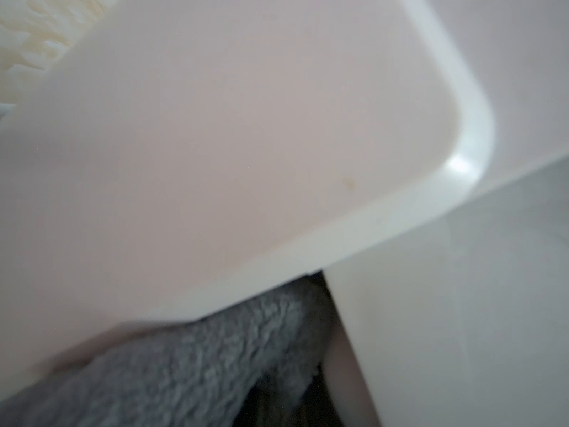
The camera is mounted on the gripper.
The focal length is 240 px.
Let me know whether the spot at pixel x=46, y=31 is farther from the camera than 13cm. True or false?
true
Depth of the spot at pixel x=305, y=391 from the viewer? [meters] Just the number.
0.065
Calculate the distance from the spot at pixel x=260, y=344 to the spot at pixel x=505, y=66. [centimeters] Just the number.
7.8
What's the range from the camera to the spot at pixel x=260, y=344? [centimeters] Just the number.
6.5
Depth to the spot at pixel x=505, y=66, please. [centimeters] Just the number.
4.5
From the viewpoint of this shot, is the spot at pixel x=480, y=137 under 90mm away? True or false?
true
